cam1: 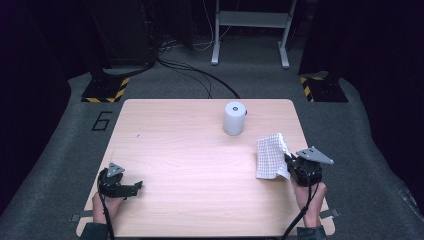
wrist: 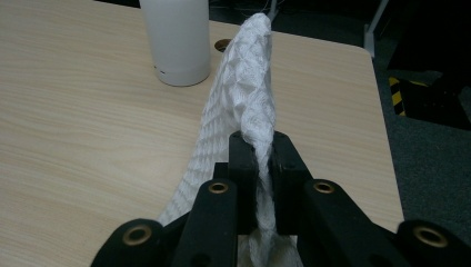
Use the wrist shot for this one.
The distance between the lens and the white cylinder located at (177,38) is twenty-nine centimetres.
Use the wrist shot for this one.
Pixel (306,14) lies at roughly two hundred five centimetres from the camera.
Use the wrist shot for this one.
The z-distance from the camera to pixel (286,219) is eight centimetres.
